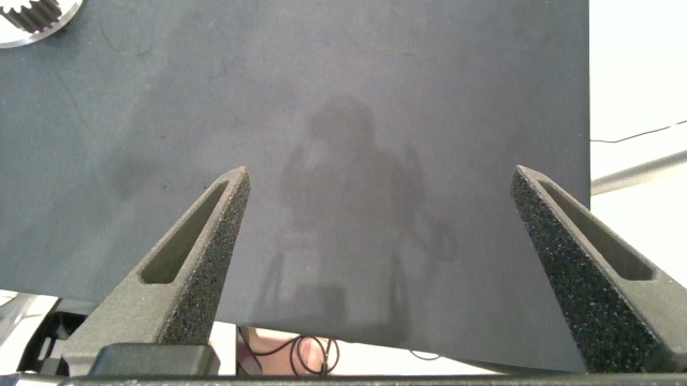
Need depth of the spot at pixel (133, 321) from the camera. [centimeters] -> 7 cm.
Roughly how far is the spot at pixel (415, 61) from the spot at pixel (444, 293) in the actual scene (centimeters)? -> 23 cm.
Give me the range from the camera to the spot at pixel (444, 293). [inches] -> 12 in.
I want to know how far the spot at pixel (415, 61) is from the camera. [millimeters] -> 349 mm.
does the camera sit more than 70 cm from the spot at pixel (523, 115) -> Nope.
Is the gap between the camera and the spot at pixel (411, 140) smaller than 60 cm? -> Yep.
